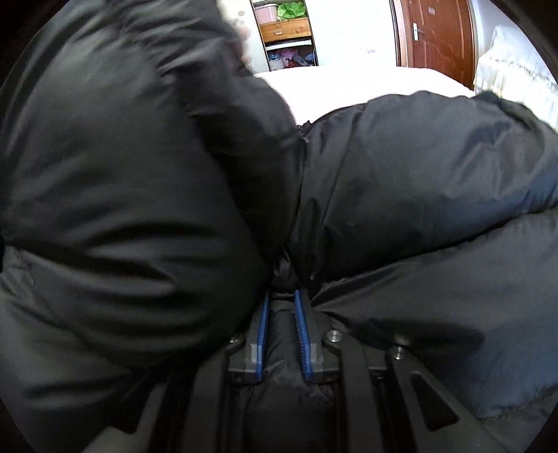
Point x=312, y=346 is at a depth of 7cm.
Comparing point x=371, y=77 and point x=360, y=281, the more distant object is point x=371, y=77.
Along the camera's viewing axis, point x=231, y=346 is 7cm out.
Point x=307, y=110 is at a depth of 36cm.
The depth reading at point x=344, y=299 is 9cm.
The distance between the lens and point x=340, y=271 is 10cm.
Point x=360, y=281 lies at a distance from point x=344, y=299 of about 1cm.
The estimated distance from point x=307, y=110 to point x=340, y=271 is 37cm.
